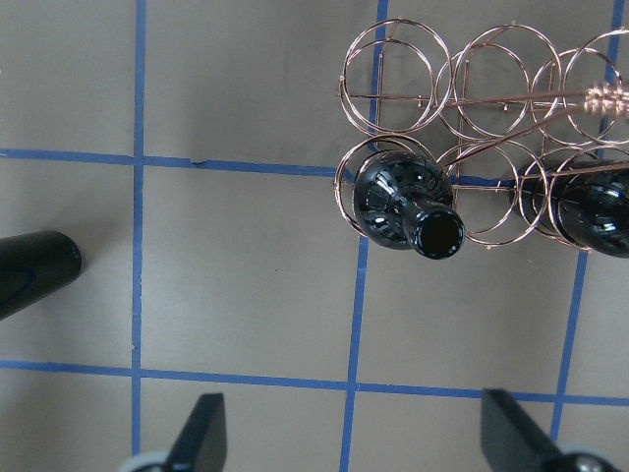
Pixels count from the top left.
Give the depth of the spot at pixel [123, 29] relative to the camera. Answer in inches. around 17.8 inches
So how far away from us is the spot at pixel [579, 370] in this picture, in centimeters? around 50.7 centimeters
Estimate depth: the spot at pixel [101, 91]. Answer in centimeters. around 46.3 centimeters
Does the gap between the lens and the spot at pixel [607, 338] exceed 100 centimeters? nope
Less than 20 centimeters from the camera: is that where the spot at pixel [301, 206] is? nope
